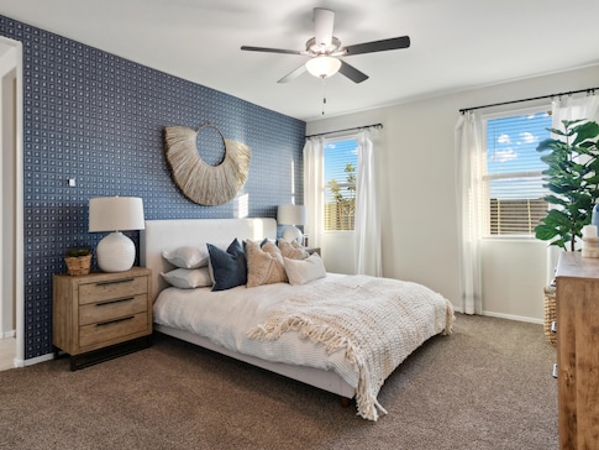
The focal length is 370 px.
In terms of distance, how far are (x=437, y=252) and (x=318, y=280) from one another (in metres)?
1.88

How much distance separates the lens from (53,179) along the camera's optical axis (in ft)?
9.56

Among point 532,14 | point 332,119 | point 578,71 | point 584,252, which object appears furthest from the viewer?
point 332,119

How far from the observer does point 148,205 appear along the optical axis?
3649 mm

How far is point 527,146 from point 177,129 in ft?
12.6

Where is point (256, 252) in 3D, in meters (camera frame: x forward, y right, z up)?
(3.51, -0.42, -0.27)

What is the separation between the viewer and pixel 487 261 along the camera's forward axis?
4.41m

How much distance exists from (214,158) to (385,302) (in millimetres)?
2646

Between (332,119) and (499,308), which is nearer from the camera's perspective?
(499,308)

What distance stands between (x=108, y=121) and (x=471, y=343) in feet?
12.8

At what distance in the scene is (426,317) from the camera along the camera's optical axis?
10.2ft

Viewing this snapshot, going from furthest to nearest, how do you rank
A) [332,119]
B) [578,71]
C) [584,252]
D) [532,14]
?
[332,119], [578,71], [532,14], [584,252]

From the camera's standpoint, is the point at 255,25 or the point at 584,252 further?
the point at 255,25

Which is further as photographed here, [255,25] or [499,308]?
[499,308]

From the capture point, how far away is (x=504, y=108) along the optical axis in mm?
4295

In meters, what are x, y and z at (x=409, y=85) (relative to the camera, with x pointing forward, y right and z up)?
(4.35, 1.25, 1.60)

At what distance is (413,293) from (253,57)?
8.56 ft

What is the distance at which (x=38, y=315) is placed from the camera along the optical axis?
2.82 metres

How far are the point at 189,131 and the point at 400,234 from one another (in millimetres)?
2950

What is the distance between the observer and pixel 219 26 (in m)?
2.92

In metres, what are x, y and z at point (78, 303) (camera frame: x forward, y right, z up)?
(2.68, -1.69, -0.60)

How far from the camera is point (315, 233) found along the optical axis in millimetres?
5643

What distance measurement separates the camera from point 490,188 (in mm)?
4422
